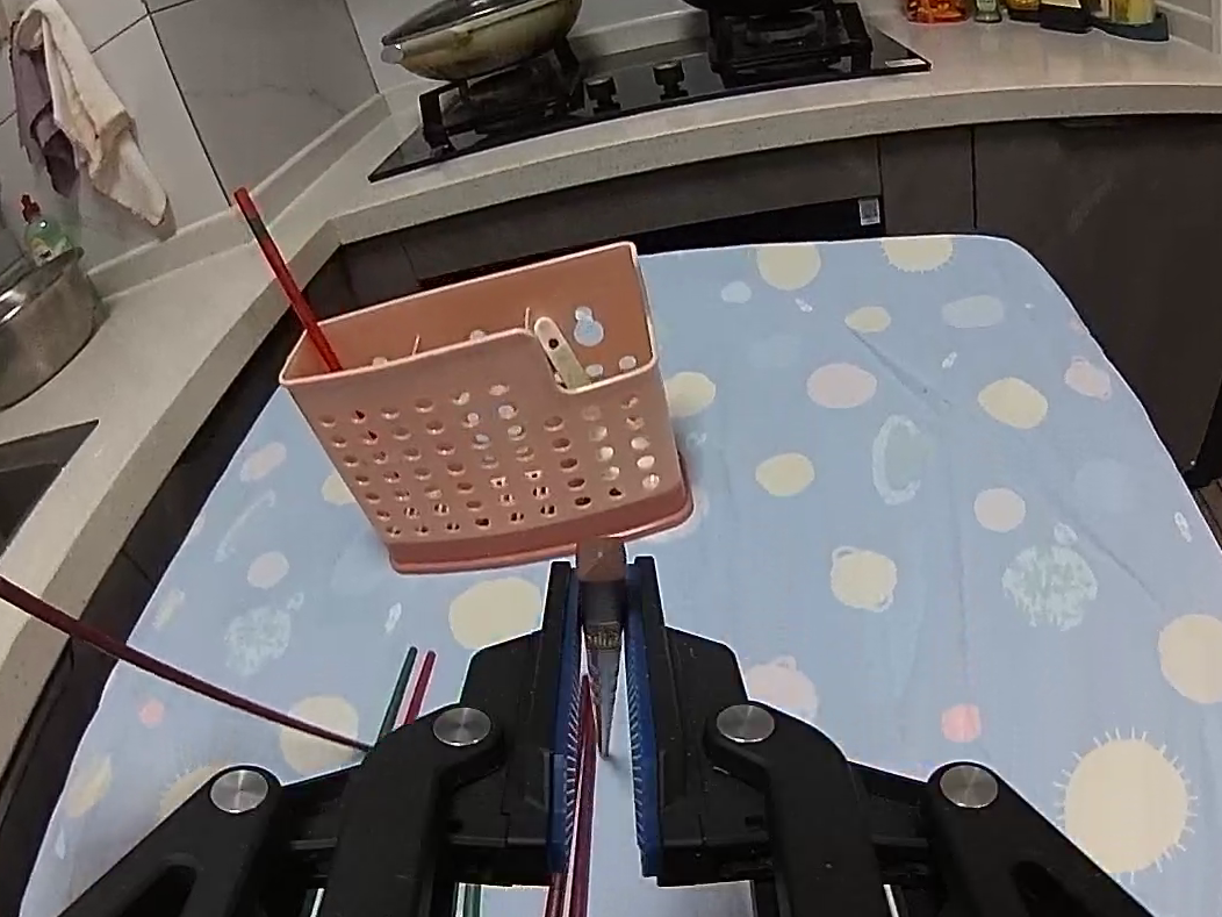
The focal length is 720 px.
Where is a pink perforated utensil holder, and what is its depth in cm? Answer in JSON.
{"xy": [474, 463], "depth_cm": 36.2}
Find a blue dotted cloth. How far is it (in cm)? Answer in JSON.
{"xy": [946, 542], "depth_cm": 33.6}
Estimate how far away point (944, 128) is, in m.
0.72
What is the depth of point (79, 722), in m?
0.39
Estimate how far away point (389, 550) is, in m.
0.42
